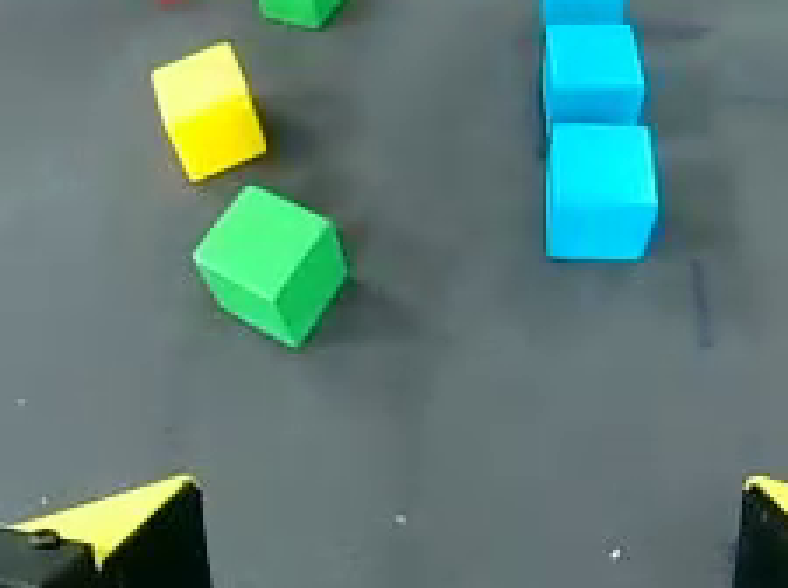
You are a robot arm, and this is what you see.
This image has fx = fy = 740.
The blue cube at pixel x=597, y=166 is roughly 0.03 metres across.
